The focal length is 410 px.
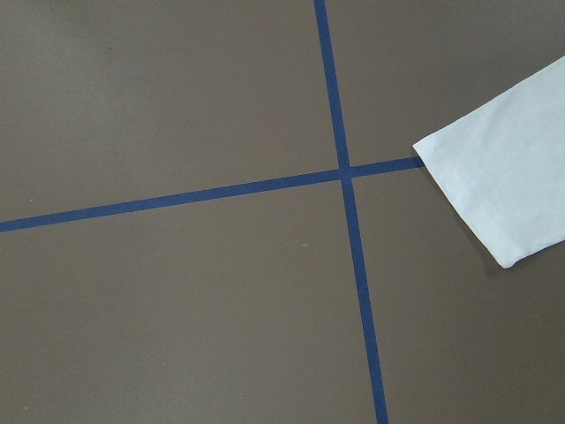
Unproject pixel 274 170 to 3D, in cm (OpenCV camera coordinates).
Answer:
(-0.8, -3.9, 36.2)

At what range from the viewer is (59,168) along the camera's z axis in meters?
0.387

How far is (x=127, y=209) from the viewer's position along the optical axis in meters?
0.378

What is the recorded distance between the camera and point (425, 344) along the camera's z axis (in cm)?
34.5

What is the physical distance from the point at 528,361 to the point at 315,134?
258 millimetres

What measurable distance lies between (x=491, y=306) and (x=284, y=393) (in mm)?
189

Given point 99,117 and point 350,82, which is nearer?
point 350,82

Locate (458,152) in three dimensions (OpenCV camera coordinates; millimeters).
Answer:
(147, -52, 343)

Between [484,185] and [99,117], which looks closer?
[484,185]

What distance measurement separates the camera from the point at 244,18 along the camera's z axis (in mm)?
367

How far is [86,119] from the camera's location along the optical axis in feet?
1.261

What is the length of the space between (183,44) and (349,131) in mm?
171

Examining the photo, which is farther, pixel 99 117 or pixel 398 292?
pixel 99 117

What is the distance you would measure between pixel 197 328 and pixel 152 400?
0.259 feet

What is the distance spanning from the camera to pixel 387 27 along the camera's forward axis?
13.88 inches

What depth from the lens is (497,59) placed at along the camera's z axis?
34.1cm

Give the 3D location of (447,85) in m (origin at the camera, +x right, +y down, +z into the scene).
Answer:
(0.138, -0.109, 0.346)

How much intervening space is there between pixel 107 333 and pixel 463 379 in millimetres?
315

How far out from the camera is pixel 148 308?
0.375 meters

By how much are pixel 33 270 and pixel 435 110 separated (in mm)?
394

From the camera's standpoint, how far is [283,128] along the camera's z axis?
1.187ft
